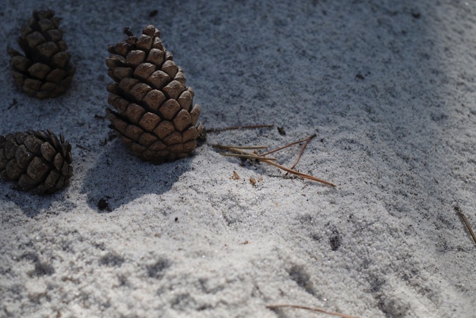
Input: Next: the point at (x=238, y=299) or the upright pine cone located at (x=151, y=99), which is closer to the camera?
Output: the point at (x=238, y=299)
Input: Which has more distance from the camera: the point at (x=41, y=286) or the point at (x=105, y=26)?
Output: the point at (x=105, y=26)
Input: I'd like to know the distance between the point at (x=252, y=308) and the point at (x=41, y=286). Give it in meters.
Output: approximately 0.076 m
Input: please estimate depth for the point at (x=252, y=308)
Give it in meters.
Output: approximately 0.215 m
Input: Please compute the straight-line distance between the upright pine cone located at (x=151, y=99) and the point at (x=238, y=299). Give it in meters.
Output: approximately 0.088 m
